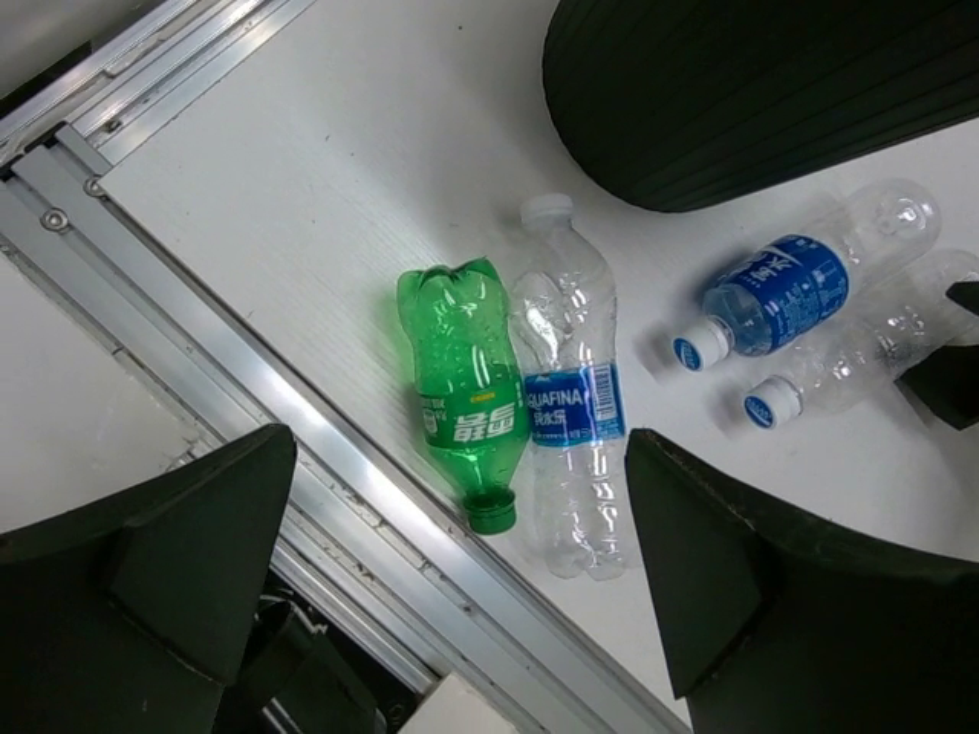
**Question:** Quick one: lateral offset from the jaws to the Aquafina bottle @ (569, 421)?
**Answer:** 5.6 centimeters to the right or so.

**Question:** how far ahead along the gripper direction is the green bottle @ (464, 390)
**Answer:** Still 11.6 centimeters.

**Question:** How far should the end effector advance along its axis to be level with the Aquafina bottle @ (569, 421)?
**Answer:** 11.3 centimeters forward.

